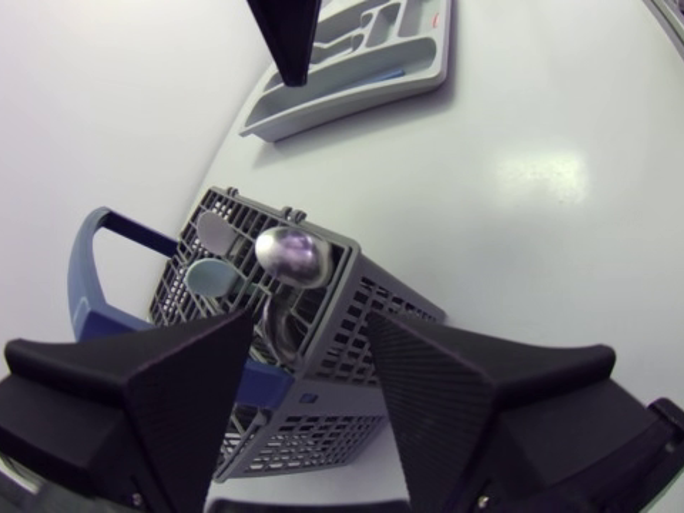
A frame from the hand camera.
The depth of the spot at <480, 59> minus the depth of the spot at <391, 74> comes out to -0.085 m.
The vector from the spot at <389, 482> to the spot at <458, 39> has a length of 0.467 m.
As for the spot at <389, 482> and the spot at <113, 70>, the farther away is the spot at <113, 70>.
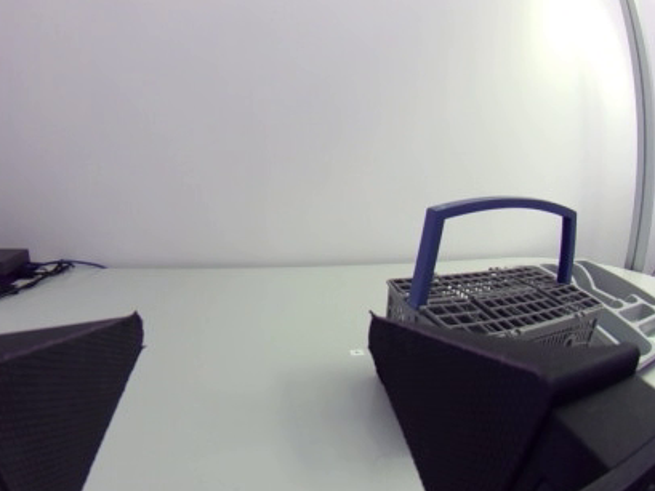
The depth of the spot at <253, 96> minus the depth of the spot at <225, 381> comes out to 0.326 m.
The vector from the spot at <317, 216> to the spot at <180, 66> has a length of 0.448 m.
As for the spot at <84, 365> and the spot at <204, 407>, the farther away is the spot at <204, 407>.
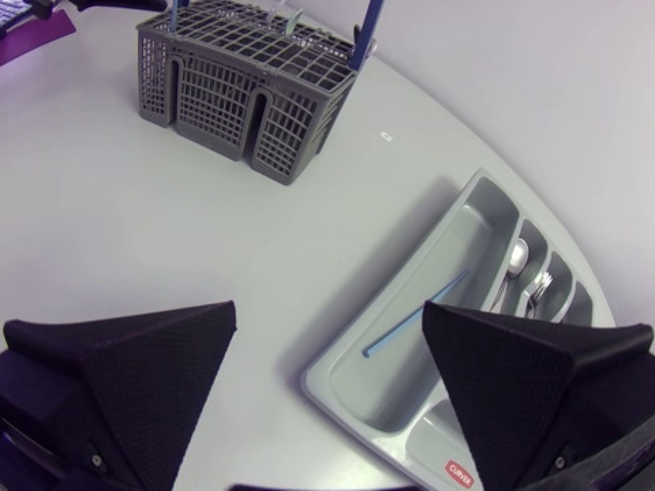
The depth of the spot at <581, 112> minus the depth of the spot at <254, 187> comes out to 0.103 m.
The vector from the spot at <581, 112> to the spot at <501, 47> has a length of 0.206 m.
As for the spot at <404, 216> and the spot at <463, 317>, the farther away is the spot at <404, 216>.
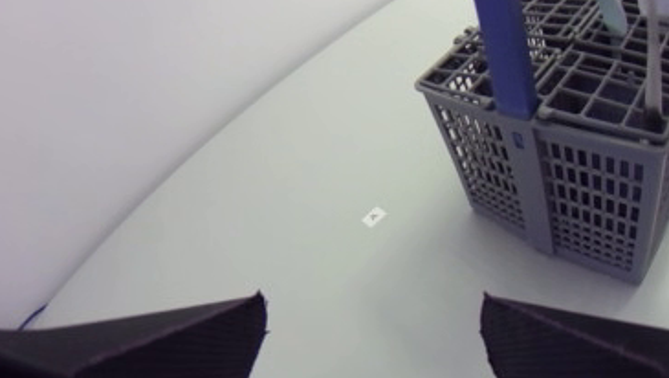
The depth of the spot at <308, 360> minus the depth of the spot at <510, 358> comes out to 0.195 m.
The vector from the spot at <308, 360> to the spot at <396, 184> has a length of 0.168 m.
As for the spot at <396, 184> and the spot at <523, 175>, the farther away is the spot at <396, 184>.
